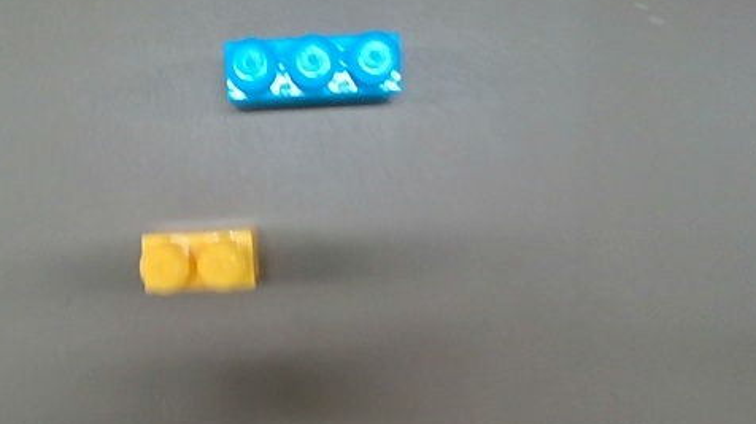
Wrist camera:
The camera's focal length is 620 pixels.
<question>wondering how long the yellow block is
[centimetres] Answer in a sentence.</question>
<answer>The span of the yellow block along its longest direction is 6 centimeters.</answer>
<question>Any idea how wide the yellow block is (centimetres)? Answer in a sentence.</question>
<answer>Width-wise, the yellow block comes in at 3 centimeters.</answer>
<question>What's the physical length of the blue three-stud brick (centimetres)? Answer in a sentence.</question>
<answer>The longest side of the blue three-stud brick is approximately 9 centimeters.</answer>
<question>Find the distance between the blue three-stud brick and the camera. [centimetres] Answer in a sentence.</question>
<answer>Judging by eye, the blue three-stud brick is 32 centimeters from the camera.</answer>
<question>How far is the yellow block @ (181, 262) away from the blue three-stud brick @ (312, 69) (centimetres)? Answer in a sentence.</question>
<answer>distance from the yellow block @ (181, 262) to the blue three-stud brick @ (312, 69) is roughly 12 centimeters</answer>
